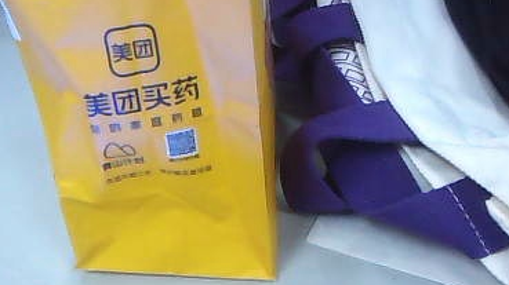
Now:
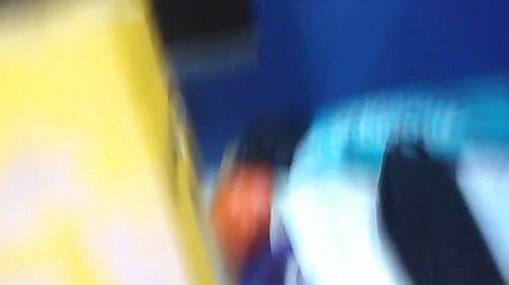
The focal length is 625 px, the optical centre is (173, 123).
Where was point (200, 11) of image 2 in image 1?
out of view
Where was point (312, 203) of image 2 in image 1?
out of view
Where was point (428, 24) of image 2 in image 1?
out of view
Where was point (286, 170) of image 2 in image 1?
out of view
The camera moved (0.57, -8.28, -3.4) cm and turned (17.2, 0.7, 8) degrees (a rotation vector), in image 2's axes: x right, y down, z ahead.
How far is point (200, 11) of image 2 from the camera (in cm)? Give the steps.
Match in image 1: out of view, so can't triangulate
Estimated depth ≈ 58.8 cm
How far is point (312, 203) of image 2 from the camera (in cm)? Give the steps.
Match in image 1: out of view, so can't triangulate
Estimated depth ≈ 48.6 cm
